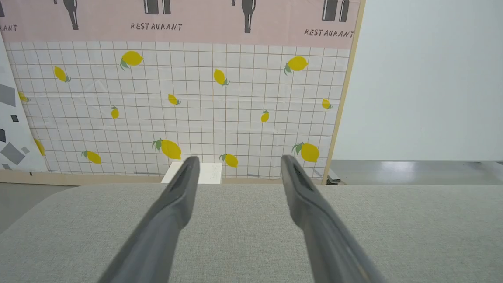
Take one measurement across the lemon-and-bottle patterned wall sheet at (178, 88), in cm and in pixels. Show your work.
Physical span ≈ 126.2 cm
Endpoints: (18, 88), (342, 88)
Apparent span = 342 - 18 = 324 px
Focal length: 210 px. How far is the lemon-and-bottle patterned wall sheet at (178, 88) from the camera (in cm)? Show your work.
Depth = focal length * physical span / apparent span = 210 * 126.2 / 324 = 81.8 cm
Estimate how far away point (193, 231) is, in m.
0.294
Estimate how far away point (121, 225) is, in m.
0.304
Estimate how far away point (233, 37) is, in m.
0.736
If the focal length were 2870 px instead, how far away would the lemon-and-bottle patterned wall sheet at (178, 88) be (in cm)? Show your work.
Depth = focal length * physical span / apparent span = 2870 * 126.2 / 324 = 1117.9 cm
